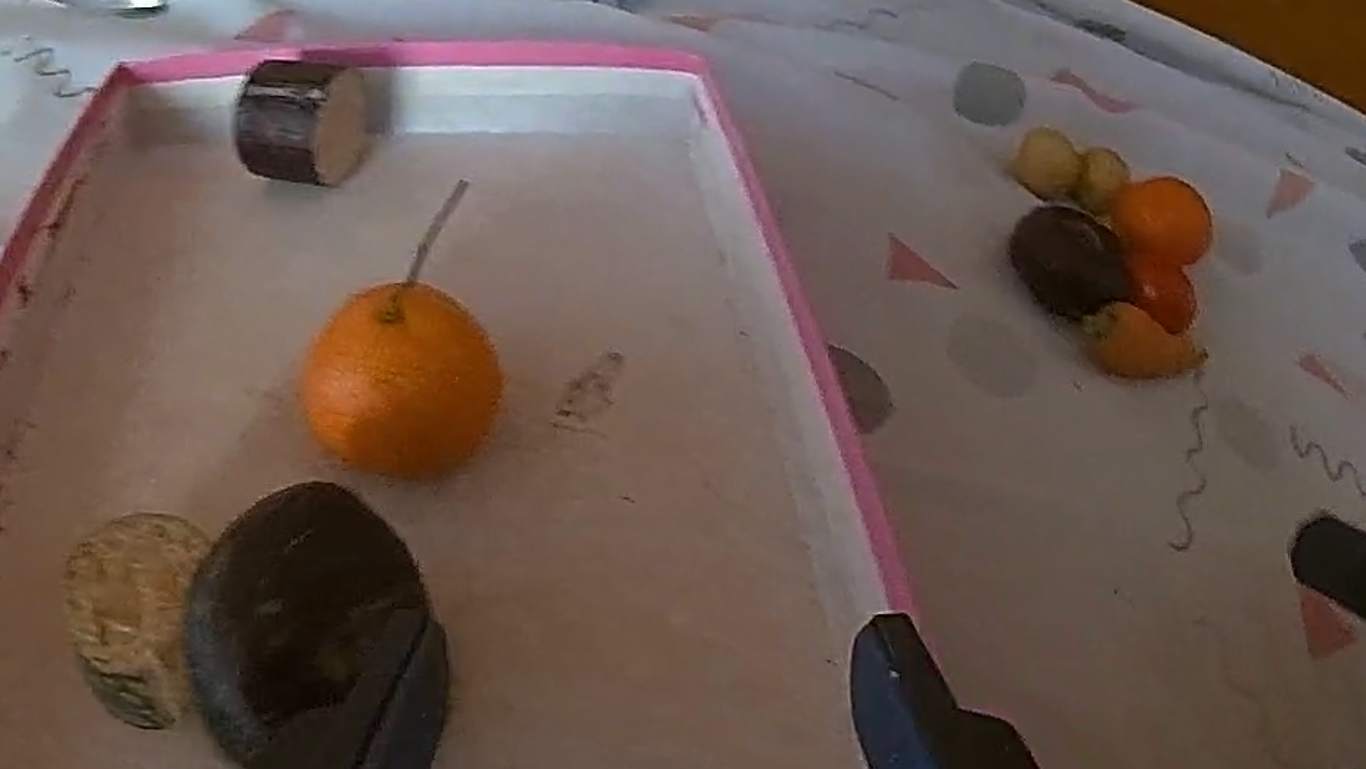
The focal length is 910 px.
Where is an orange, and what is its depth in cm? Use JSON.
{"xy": [400, 380], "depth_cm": 16.8}
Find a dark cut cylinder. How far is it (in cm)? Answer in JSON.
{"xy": [301, 118], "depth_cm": 22.3}
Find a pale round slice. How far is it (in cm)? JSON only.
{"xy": [132, 605], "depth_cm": 13.3}
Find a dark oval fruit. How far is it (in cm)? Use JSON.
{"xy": [301, 613], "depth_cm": 13.1}
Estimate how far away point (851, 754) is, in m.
0.161
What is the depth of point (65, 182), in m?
0.205
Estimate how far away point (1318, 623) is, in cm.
20.4
